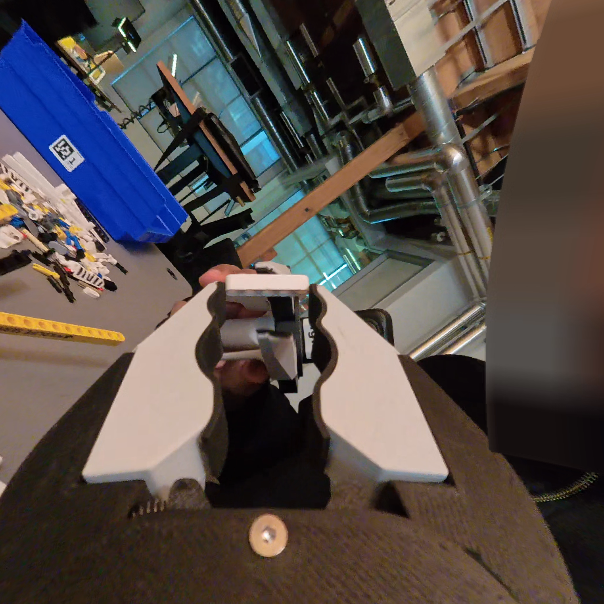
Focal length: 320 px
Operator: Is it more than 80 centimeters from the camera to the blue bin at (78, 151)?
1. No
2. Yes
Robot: 1
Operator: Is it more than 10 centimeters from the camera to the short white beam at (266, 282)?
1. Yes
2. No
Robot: 1
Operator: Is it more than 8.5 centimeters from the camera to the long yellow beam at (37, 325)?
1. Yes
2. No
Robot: 1
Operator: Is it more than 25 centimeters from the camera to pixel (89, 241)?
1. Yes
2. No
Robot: 1
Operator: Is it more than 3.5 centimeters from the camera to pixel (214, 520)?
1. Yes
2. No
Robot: 1
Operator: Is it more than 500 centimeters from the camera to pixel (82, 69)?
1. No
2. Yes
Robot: 1
